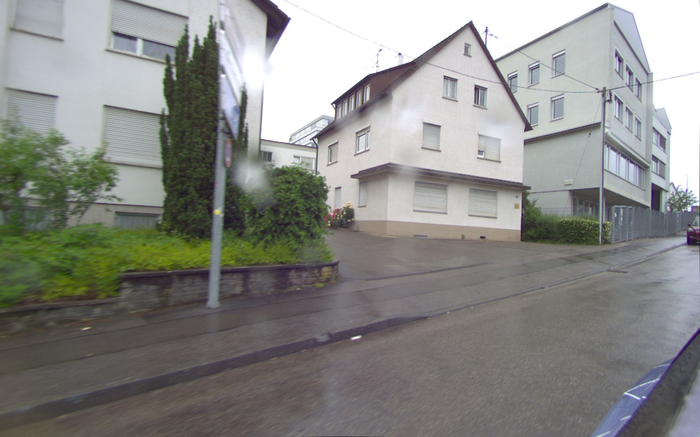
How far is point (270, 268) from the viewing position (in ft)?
20.6

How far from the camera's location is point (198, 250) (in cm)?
610

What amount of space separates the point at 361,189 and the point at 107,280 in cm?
1647

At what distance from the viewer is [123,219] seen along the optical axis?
31.0 feet

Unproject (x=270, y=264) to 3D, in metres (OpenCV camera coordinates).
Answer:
(-1.33, 0.86, 6.46)

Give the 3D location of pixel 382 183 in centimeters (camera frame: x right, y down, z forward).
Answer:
(191, -151, 1843)

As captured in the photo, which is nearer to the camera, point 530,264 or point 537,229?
point 530,264

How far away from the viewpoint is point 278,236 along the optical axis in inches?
281

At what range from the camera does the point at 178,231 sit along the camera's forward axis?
7554 millimetres

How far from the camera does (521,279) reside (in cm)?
861

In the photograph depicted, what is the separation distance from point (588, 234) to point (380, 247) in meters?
14.1

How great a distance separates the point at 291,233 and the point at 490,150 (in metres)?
17.0

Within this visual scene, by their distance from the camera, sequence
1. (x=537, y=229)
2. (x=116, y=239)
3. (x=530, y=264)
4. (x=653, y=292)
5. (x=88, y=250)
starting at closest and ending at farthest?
(x=88, y=250), (x=116, y=239), (x=653, y=292), (x=530, y=264), (x=537, y=229)

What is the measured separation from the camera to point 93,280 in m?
4.75

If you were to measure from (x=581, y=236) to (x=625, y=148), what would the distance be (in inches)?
503

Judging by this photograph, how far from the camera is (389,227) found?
701 inches

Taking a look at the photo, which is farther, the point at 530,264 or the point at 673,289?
the point at 530,264

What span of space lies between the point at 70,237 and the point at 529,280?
9.24 m

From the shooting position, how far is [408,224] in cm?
1830

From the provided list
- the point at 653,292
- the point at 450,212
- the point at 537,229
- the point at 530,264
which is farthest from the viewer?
the point at 537,229

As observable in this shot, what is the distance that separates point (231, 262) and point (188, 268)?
2.69 feet

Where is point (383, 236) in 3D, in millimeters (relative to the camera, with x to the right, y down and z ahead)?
(1783, 988, 16757)
